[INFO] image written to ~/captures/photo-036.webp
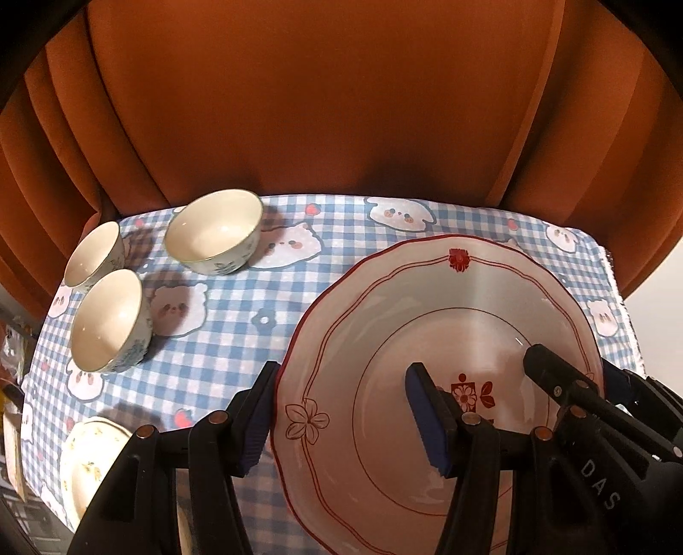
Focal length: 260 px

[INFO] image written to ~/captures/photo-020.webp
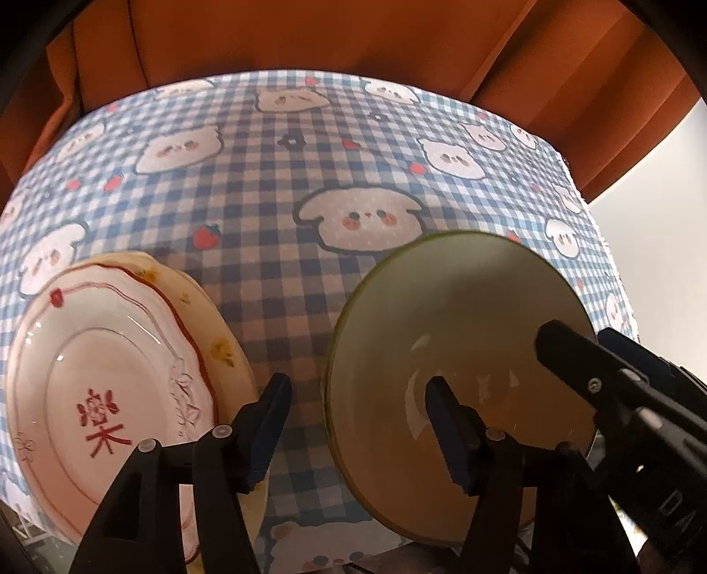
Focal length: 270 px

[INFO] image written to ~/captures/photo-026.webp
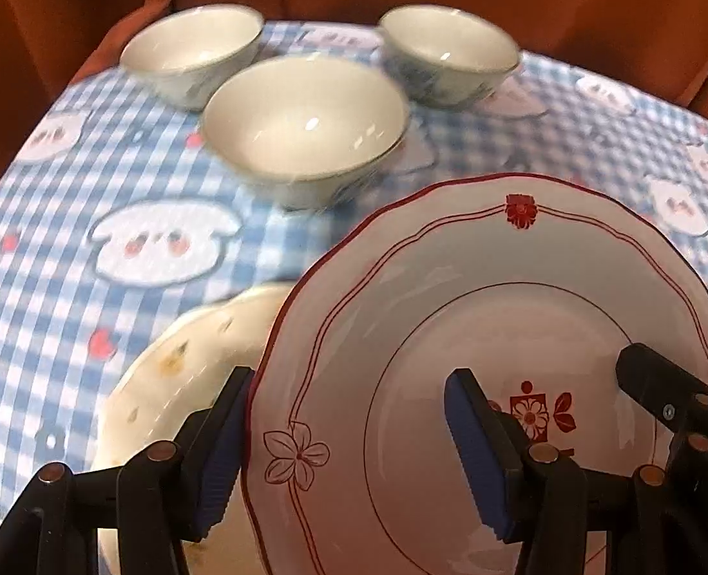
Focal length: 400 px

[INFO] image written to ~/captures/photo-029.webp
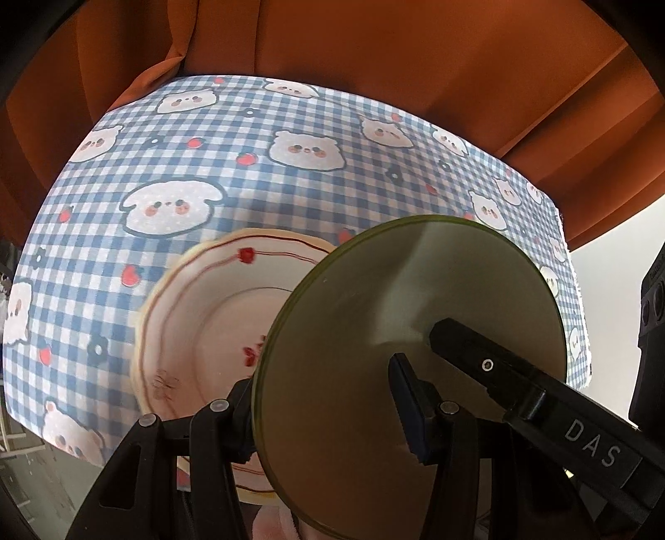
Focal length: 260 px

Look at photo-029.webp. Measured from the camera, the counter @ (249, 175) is 256 millimetres away.
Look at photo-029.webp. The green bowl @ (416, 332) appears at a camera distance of 121 millimetres.
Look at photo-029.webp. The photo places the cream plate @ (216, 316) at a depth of 170 millimetres.
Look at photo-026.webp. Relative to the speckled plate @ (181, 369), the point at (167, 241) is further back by 80 millimetres.
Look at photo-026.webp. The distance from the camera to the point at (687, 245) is 292 millimetres.
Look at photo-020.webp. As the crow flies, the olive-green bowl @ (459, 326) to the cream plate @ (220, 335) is 116 millimetres.
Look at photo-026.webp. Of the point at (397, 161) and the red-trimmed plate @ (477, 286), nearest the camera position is the red-trimmed plate @ (477, 286).
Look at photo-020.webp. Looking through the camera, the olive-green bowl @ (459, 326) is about 123 millimetres away.
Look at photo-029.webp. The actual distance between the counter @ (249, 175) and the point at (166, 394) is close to 235 millimetres.
